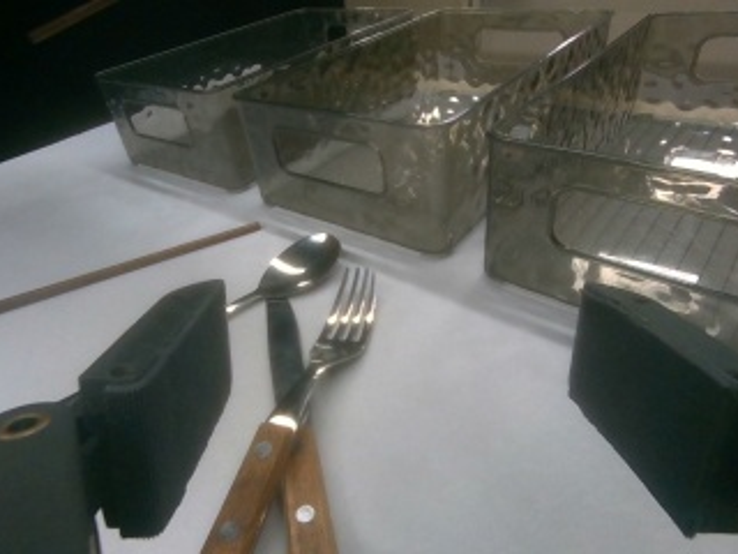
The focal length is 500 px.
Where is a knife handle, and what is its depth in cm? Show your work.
Position in the image: (305, 492)
Opposite edges: (283, 494), (324, 488)
Size in the image = sqrt((324 - 283)**2 + (494 - 488)**2) = 41 px
Physical size ~ 1.3 cm
Depth = focal length * physical size / size in the image = 500 * 1.3 / 41 = 15.9 cm
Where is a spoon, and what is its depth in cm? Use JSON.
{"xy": [298, 268], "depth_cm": 27.7}
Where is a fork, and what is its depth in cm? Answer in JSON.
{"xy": [342, 340], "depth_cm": 23.4}
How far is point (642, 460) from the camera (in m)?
0.080
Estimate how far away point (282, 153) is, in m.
0.317
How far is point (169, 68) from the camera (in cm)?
45.7
